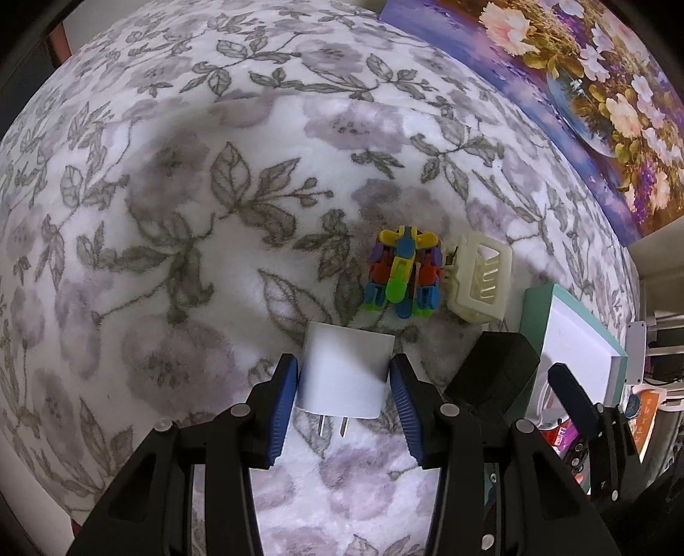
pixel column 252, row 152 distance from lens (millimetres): 141
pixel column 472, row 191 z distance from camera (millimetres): 175
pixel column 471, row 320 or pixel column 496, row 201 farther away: pixel column 496, row 201
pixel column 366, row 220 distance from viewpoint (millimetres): 152
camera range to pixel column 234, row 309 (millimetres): 129
